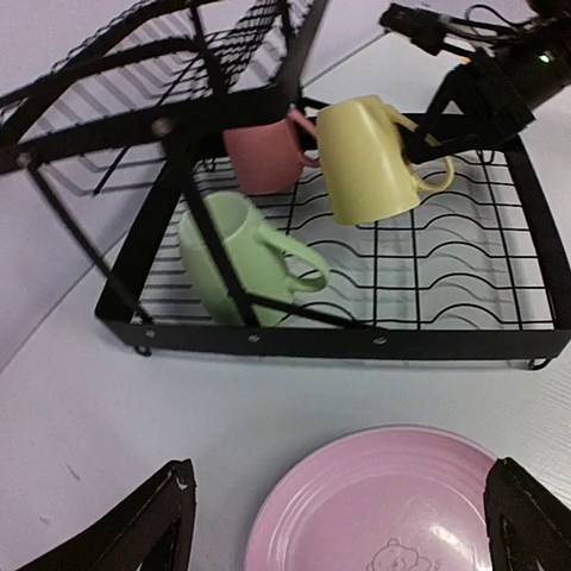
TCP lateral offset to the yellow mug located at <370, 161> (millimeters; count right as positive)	24
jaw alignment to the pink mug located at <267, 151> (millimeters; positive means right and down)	[-77, -35]
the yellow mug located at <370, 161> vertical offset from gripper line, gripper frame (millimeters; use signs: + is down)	-39
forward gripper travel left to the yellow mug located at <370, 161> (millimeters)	263
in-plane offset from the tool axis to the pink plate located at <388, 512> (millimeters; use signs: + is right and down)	[34, 167]
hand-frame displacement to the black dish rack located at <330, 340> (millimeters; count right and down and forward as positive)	[-8, 82, 189]
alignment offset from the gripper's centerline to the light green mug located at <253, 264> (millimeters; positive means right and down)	[-63, 27]
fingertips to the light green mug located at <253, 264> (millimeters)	217
